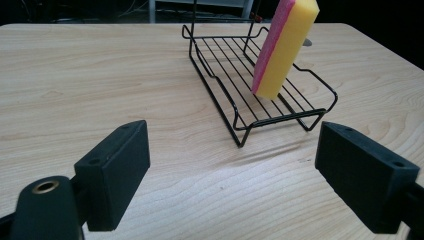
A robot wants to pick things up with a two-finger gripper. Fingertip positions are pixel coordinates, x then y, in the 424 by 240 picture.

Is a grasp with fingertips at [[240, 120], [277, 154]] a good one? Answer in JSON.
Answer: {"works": true}

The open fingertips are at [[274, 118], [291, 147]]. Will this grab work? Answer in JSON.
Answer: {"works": true}

